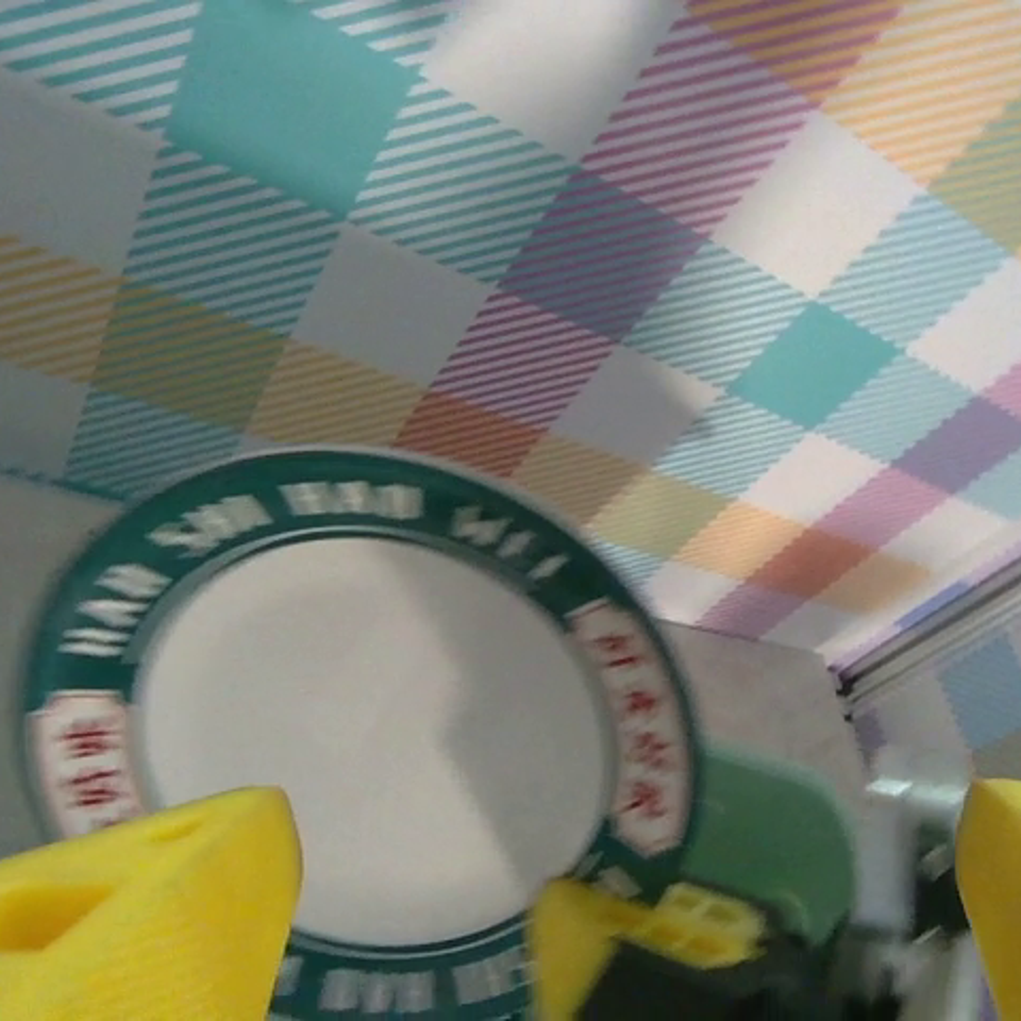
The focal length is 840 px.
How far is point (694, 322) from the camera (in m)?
0.516
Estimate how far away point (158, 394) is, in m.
0.498
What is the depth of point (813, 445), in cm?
62.6
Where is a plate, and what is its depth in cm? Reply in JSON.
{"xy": [364, 632], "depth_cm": 22.6}
